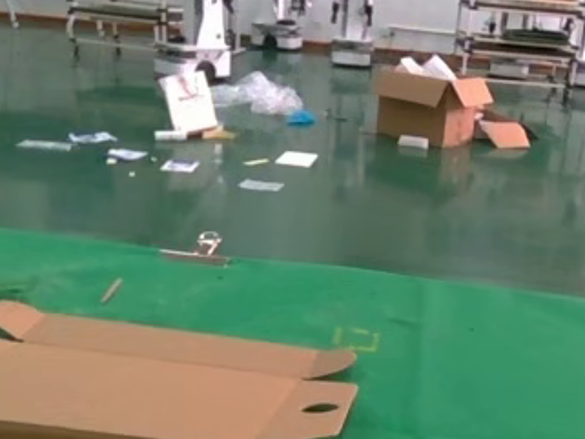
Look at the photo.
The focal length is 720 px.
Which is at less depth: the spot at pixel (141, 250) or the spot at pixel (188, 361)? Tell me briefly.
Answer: I'd say the spot at pixel (188, 361).
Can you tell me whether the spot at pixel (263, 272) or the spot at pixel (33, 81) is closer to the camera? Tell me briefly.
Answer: The spot at pixel (263, 272) is the nearer one.
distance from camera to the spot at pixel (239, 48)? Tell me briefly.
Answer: Maybe 605cm.
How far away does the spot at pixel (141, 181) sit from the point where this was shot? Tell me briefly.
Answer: Its depth is about 347cm.
